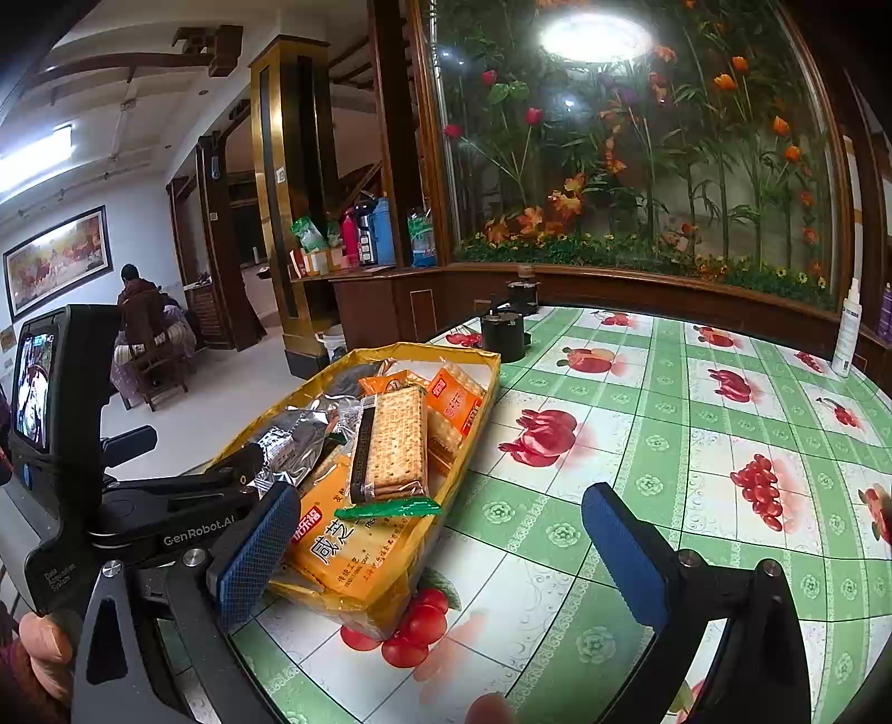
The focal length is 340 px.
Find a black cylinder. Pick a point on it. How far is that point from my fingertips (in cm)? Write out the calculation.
Where the fingertips would meet: at (443, 478), depth ≈ 12.9 cm
Black cylinder: at (500, 328), depth ≈ 43.0 cm
Forward = object depth - fingertip depth = 43.0 - 12.9 = 30.1 cm
Right of the fingertips ≈ 7.5 cm
Down from the fingertips ≈ -10.9 cm
Total distance = sqrt(forward^2 + right^2 + down^2) = sqrt(30.1^2 + 7.5^2 + (-10.9)^2) = 32.9 cm
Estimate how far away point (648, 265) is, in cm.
107.5
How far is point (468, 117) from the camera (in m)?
1.173
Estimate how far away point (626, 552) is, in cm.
7.0
